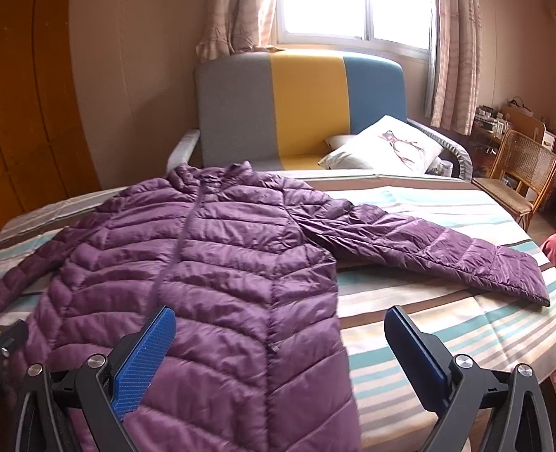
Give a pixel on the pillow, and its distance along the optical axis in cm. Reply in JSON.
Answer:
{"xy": [384, 145], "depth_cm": 86.1}

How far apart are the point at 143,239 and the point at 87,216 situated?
20.7 cm

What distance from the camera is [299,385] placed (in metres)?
0.186

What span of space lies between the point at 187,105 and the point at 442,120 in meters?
1.620

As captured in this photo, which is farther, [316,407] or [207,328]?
[207,328]

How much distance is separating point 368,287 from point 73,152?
5.919 ft

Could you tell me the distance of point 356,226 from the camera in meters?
0.358

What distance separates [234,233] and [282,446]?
291 mm

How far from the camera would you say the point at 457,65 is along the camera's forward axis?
1057mm

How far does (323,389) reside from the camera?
7.19 inches

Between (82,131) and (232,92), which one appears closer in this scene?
(232,92)

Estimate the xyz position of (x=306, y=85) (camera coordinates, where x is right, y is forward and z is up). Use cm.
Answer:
(13.6, 109.1, 68.1)

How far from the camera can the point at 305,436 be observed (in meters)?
0.151

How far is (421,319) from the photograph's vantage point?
25.2 cm

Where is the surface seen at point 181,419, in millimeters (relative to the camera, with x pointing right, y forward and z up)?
(-81, 153, -158)

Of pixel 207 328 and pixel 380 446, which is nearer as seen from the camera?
pixel 380 446

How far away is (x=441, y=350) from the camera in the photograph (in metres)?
0.071

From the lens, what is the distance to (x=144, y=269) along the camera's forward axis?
11.82 inches
